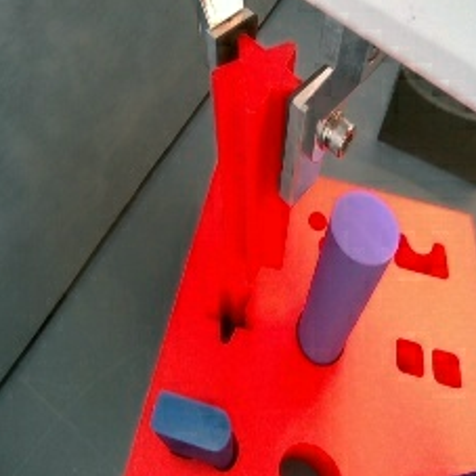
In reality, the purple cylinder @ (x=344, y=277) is 3.0 cm wide.
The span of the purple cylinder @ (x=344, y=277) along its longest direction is 9.9 cm.
